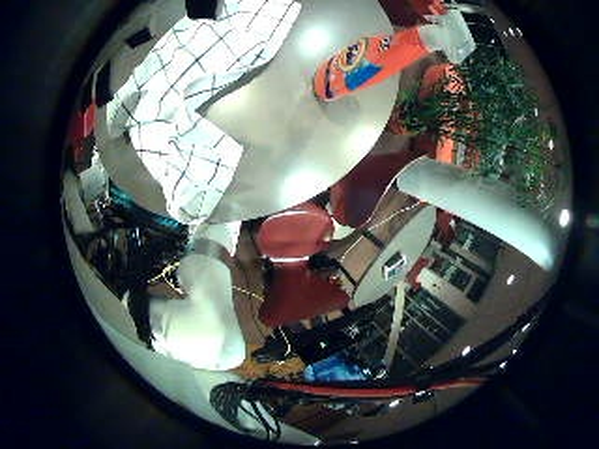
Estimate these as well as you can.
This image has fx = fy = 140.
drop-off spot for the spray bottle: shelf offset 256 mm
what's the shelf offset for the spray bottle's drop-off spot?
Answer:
256 mm
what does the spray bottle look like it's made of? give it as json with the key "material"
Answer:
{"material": "plastic"}
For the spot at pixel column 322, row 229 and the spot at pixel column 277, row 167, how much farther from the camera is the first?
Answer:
About 597 mm
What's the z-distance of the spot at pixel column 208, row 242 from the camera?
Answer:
About 200 mm
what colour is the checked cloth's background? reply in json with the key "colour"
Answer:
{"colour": "white"}
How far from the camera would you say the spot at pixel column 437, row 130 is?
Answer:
About 922 mm
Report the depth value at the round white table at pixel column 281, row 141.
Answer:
About 267 mm
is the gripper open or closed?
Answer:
i can't tell, since the gripper's jaws aren't clearly visible here.
